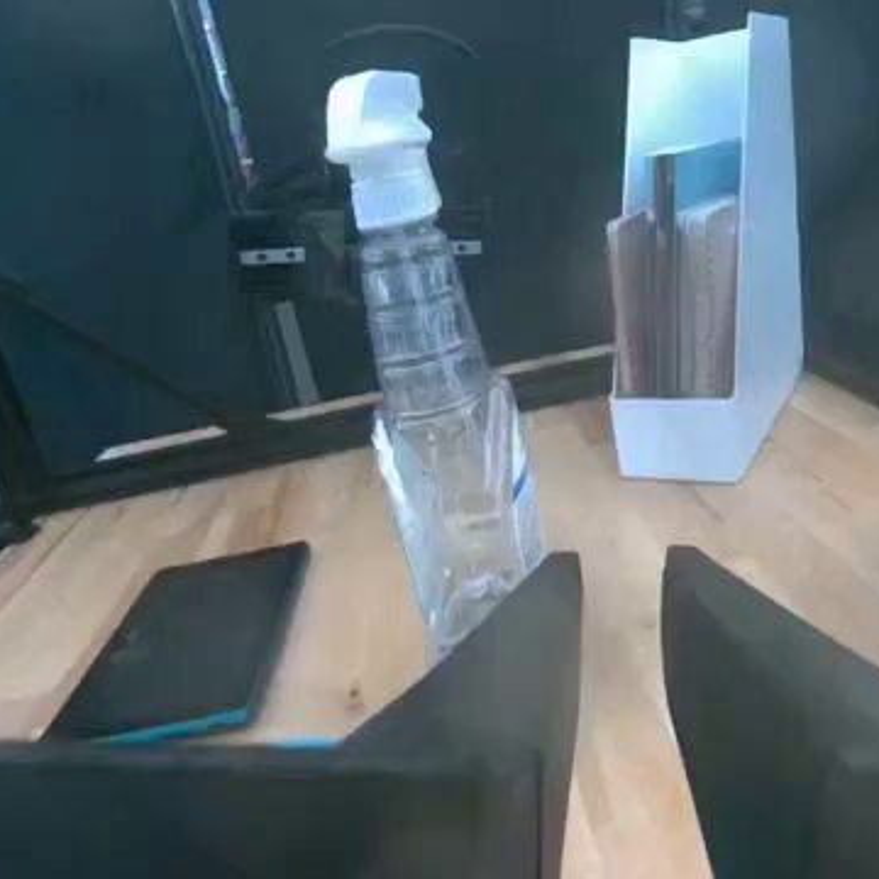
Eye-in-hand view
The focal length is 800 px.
remaining stroke from the gripper tips to the dark tablet at column 174, row 682 ... 252 mm
the dark tablet at column 174, row 682 lateral displacement from the jaws ... Left by 207 mm
